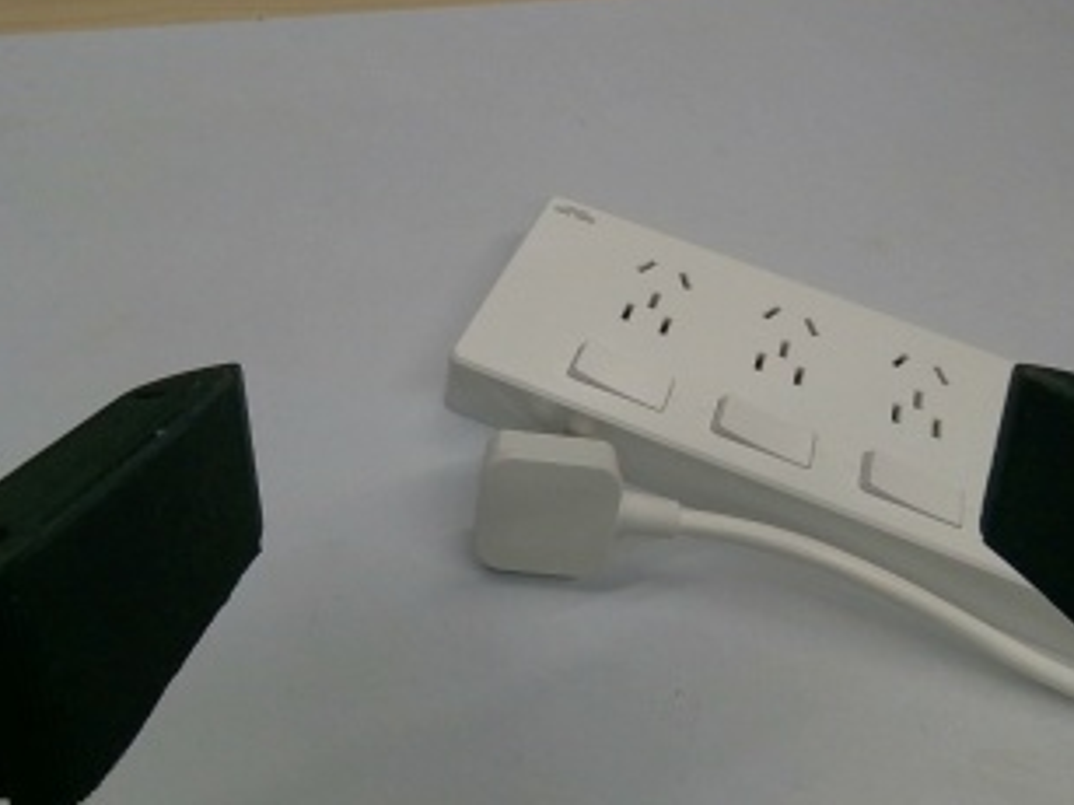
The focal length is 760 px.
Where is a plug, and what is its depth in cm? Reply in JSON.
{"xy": [557, 502], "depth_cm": 19.1}
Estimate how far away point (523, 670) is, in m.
0.191
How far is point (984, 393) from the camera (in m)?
0.239
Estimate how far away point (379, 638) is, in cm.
19.0
